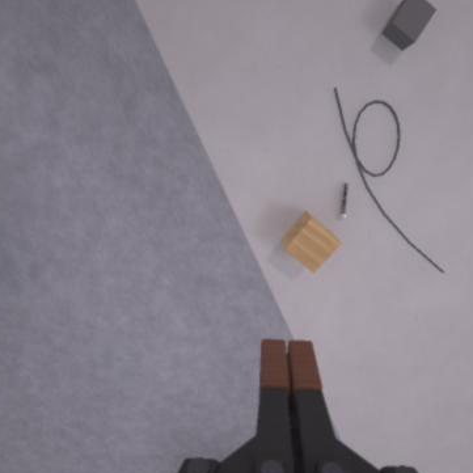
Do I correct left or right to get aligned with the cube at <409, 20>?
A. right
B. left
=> A
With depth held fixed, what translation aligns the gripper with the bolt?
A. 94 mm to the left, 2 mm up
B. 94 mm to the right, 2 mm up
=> B
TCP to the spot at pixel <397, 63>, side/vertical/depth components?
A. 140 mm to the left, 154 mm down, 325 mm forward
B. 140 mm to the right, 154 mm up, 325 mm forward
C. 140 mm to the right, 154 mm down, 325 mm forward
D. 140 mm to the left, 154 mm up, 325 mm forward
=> B
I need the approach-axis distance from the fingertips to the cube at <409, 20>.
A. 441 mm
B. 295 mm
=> B
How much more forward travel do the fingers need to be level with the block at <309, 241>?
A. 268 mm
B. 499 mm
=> A
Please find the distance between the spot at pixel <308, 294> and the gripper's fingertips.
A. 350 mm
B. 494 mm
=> A
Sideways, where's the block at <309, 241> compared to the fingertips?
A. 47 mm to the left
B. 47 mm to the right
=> B
